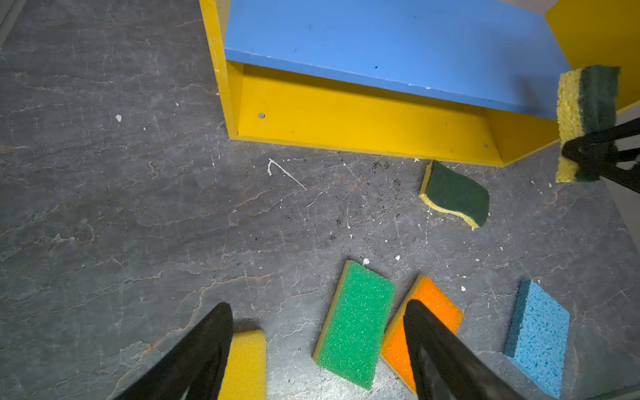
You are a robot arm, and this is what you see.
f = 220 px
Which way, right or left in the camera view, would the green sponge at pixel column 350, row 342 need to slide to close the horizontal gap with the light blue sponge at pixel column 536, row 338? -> right
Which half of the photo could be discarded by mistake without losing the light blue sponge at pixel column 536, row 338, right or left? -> left
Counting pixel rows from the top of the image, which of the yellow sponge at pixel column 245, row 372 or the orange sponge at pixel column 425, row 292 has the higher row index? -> the yellow sponge
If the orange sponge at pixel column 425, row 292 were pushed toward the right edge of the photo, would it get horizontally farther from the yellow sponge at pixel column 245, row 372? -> yes
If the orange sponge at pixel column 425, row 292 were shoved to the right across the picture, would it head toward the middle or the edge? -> the edge
